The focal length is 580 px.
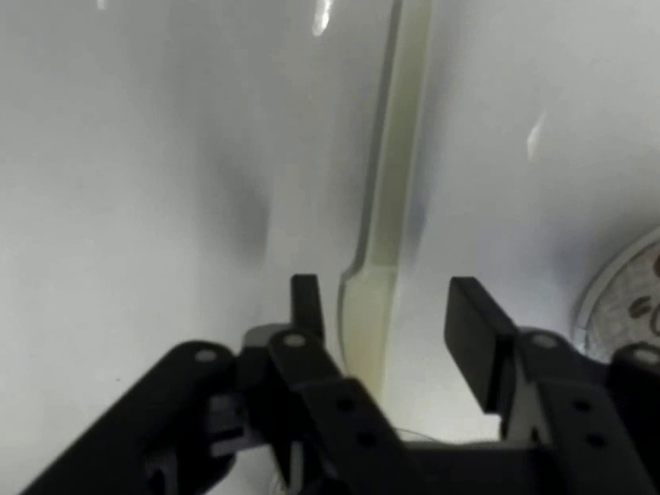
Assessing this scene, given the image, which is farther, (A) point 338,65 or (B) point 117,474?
(A) point 338,65

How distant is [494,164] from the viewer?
17.7 centimetres

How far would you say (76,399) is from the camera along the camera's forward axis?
228mm

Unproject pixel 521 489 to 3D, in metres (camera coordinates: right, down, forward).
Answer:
(0.028, 0.036, 0.089)

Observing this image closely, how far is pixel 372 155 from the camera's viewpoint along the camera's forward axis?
175 mm

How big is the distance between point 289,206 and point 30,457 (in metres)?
0.172

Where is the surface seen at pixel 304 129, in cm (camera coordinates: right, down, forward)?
(-0.8, -3.5, 17.2)

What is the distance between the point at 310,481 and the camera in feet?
0.313

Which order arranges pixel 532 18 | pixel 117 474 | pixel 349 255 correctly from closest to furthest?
pixel 117 474 → pixel 532 18 → pixel 349 255

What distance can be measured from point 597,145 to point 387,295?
3.02 inches

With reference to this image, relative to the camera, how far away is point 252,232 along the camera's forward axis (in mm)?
189

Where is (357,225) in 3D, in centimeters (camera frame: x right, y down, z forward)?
(0.8, -0.7, 18.7)

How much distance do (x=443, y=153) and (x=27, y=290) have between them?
151 millimetres

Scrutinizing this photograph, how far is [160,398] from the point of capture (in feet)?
0.333

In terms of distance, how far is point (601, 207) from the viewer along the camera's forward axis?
0.601 ft

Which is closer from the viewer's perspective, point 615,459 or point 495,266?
point 615,459

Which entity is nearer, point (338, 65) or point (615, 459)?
point (615, 459)

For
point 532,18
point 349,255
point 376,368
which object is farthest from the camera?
point 376,368

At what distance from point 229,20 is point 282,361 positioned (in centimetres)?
9.6

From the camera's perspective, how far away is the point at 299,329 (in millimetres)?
128

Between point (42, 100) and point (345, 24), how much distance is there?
0.092 m

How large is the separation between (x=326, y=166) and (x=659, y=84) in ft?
0.300

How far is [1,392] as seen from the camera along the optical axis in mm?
227
